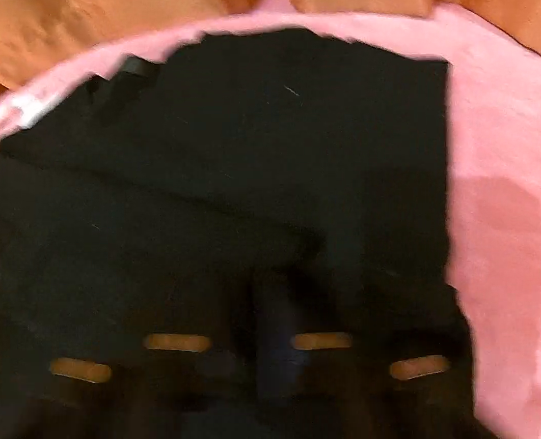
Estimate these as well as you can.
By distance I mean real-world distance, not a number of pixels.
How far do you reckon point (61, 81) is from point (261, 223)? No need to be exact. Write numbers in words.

Three hundred eight millimetres.

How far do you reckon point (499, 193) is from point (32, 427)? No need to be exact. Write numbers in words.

Two hundred twenty-one millimetres.

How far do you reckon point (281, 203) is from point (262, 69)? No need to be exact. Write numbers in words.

Ninety-six millimetres.

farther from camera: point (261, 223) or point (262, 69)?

Point (262, 69).

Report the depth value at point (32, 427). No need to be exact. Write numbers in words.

Forty-four millimetres.

